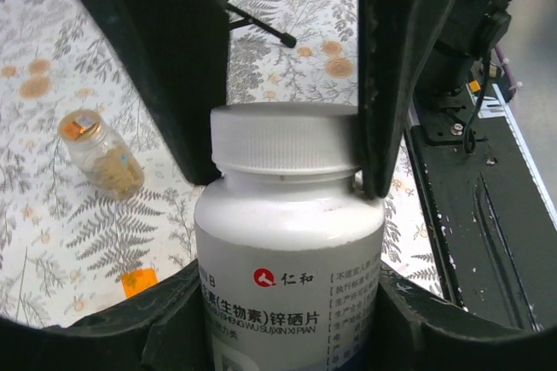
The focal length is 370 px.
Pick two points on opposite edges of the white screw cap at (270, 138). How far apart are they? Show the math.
Real size ≈ 3.3 cm
Opposite edges: (211, 138), (356, 138)
Size in the image = 356 - 211 = 145 px
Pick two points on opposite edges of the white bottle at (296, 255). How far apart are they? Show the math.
Real size ≈ 4.5 cm
Opposite edges: (198, 255), (380, 255)
Size in the image = 380 - 198 = 182 px
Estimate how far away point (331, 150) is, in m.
0.079
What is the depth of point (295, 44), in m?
0.519
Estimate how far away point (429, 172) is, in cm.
41.5
